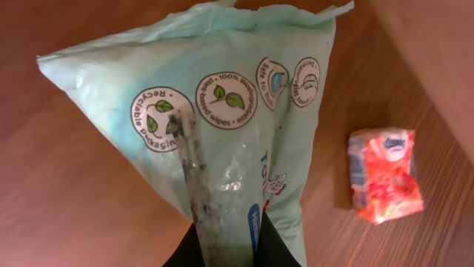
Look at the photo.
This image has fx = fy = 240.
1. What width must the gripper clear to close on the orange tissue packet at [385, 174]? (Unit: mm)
53
